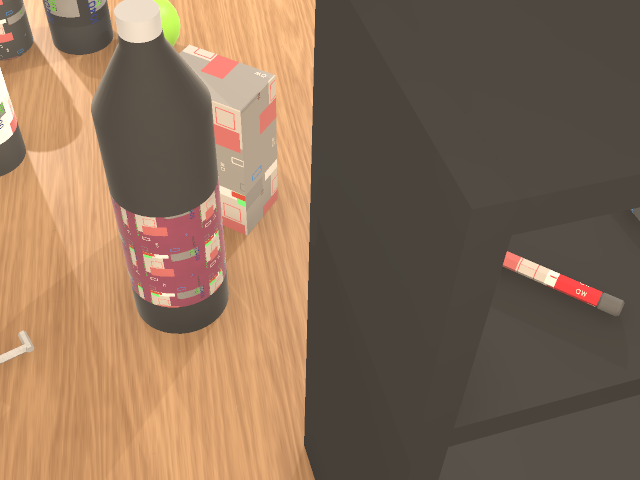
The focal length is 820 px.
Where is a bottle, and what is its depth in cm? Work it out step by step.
Position in the image: (162, 174)
Endpoints: (105, 171), (216, 161)
Size in pixels = √((216 - 105)² + (171 - 161)²) = 111 px
Physical size ≈ 8.4 cm
Distance = focal length × physical size / size in pixels = 820 × 8.4 / 111 = 62.1 cm
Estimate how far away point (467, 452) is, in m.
0.507
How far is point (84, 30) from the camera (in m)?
1.007
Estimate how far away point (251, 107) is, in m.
0.731
